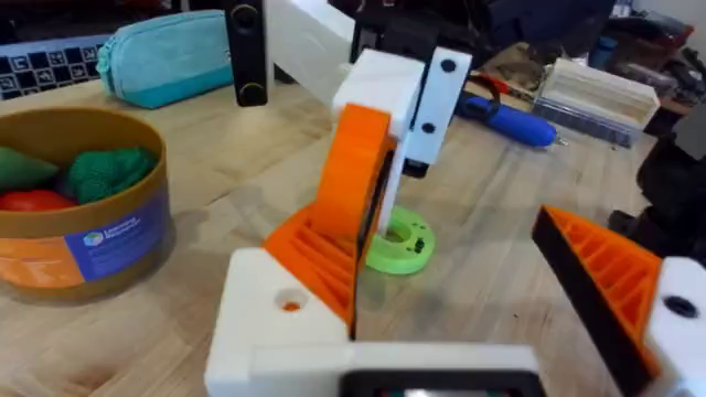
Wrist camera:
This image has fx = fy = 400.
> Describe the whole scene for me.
Orange and white gripper jaws reach over a light wooden table, with a bright green ring lying beyond them. A round tub holding green and red items stands on the left, with a teal zippered pouch and part of a keyboard behind it. Toward the back right are a blue-handled tool, a pale rectangular box and some clutter.
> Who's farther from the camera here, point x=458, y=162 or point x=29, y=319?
Point x=458, y=162
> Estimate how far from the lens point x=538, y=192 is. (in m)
0.555 meters
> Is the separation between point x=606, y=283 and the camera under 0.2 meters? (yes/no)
Yes
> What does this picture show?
It shows a robot gripper with orange and white jaws above a wooden workbench that has a tub, a pouch, a green ring and various tools on it.
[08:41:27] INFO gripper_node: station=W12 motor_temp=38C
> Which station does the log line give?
The log line gives the station as W12.
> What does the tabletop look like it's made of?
Light-colored wood
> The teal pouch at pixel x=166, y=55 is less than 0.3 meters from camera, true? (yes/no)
No
